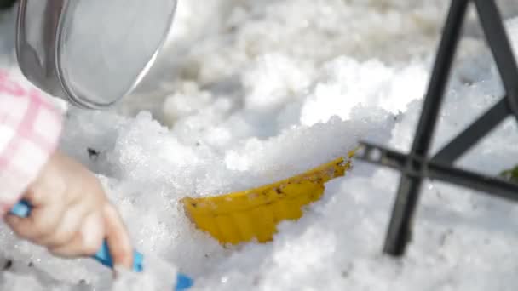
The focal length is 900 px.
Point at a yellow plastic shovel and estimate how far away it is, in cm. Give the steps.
Position in the image: (261, 205)
Edge pixels: (198, 227), (350, 166)
Apparent span = √((350 − 198)² + (227 − 166)²) = 164 px
Physical span ≈ 10.5 cm
Distance from the camera = focal length × physical span / apparent span = 900 × 10.5 / 164 = 57.6 cm
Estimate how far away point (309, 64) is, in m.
0.79
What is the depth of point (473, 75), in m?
0.74
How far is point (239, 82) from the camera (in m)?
0.78
